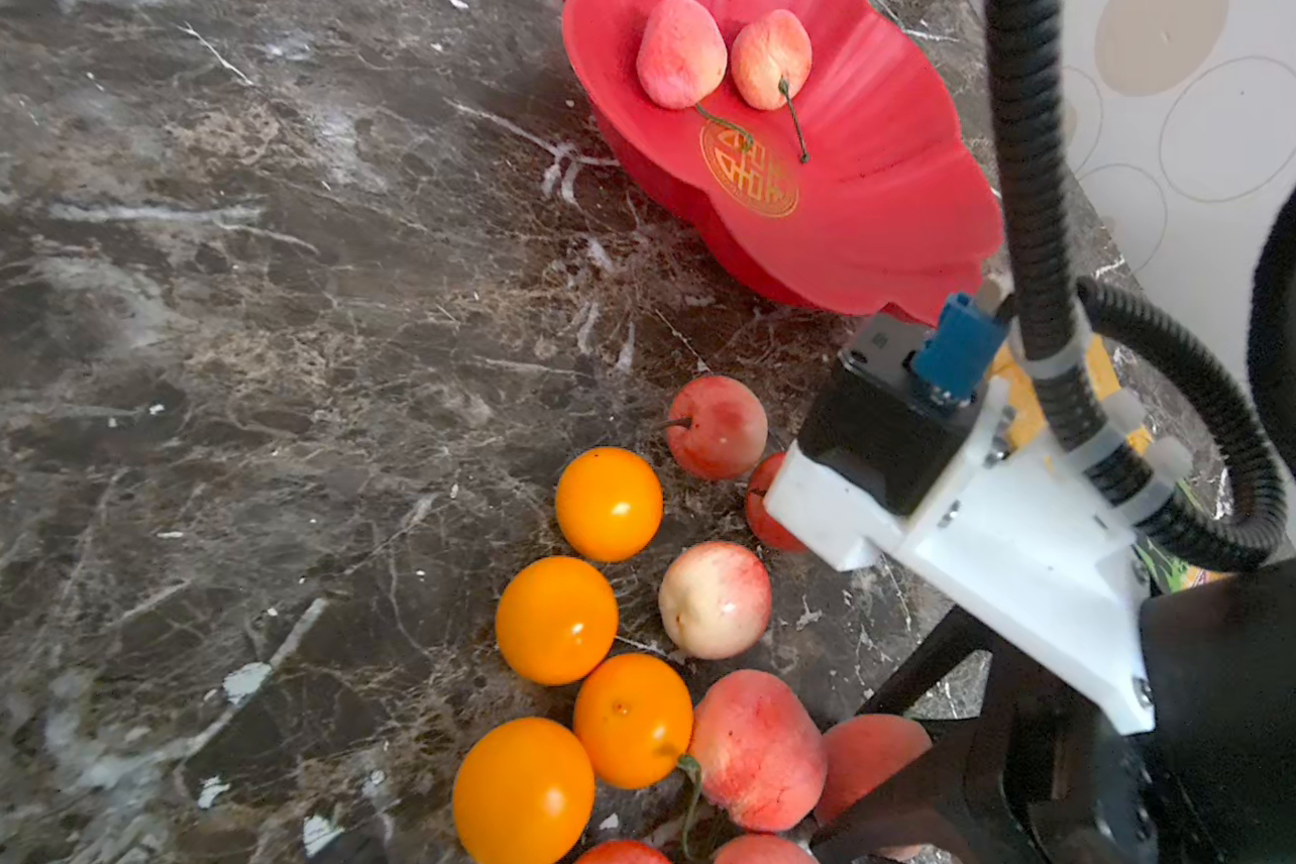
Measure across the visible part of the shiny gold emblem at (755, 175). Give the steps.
True size ≈ 5.7 cm
Opposite edges: (701, 143), (797, 200)
Apparent size = √((797 - 701)² + (200 - 143)²) = 112 px
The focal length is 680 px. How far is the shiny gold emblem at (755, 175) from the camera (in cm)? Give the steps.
Depth = focal length · true size / apparent size = 680 · 5.7 / 112 = 34.6 cm
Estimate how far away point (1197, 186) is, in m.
0.603
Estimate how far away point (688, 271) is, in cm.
29.8
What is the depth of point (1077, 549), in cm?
14.9
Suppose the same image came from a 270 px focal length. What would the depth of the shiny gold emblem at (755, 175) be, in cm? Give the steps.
Depth = focal length · true size / apparent size = 270 · 5.7 / 112 = 13.7 cm
